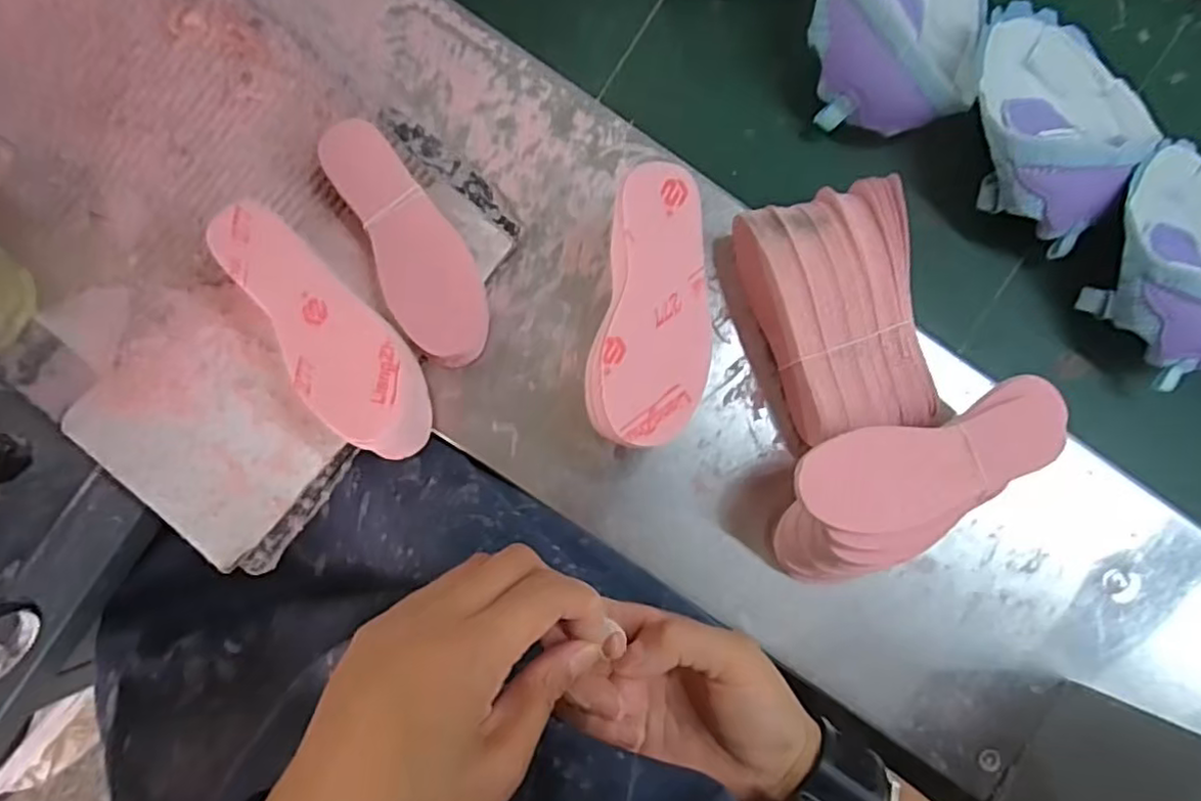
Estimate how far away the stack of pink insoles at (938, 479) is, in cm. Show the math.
Edge pixels: (772, 534), (1067, 438)
Actual span ≈ 19.2 cm
Span in pixels = √((1067 − 772)² + (534 − 438)²) = 310 px
Focal length ≈ 670 px
Distance = focal length × actual span ÷ span in pixels = 670 × 19.2 ÷ 310 = 41.5 cm
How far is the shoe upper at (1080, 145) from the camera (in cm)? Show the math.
Edge pixels: (989, 23), (1154, 153)
Actual span ≈ 13.4 cm
Span in pixels = √((1154 − 989)² + (153 − 23)²) = 210 px
Distance = focal length × actual span ÷ span in pixels = 670 × 13.4 ÷ 210 = 42.8 cm
